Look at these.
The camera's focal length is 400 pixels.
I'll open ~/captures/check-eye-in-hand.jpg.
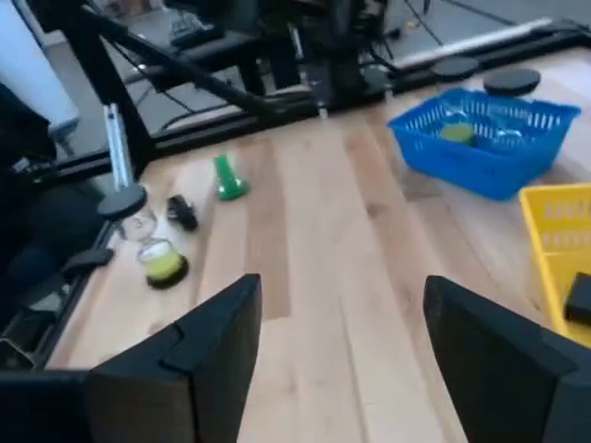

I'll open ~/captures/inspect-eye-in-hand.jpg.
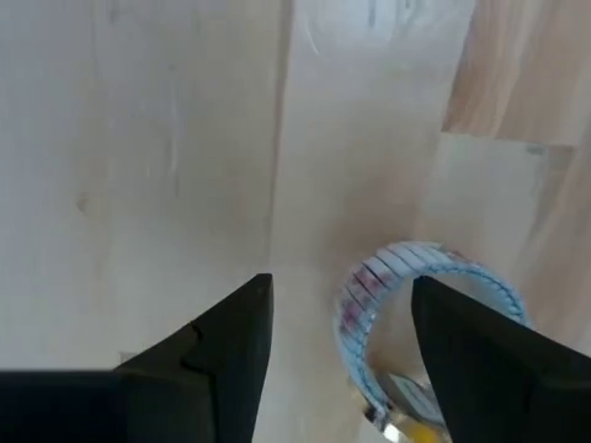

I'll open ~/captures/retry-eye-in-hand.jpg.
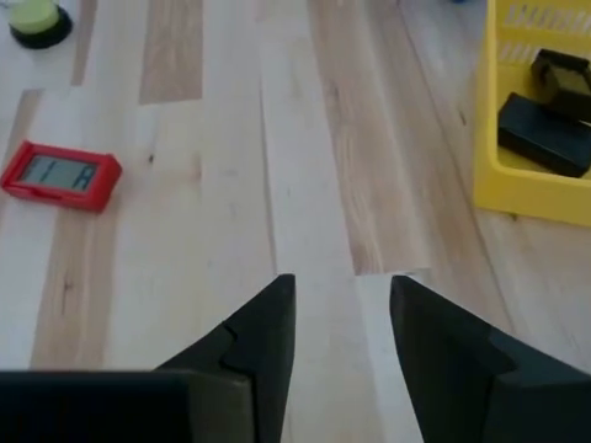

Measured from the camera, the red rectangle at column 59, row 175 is 25 centimeters away.
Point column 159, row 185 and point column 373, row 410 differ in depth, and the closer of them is point column 373, row 410.
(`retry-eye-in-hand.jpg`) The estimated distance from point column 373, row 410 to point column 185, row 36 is 30 centimeters.
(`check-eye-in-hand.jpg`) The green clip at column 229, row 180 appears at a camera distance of 52 centimeters.
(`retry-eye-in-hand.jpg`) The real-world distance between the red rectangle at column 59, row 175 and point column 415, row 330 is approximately 25 centimeters.
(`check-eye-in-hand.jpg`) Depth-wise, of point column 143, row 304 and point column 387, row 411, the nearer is point column 387, row 411.
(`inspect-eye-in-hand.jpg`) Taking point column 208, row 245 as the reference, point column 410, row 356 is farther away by 2 centimeters.
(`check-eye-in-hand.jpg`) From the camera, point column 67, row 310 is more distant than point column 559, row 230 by 12 centimeters.
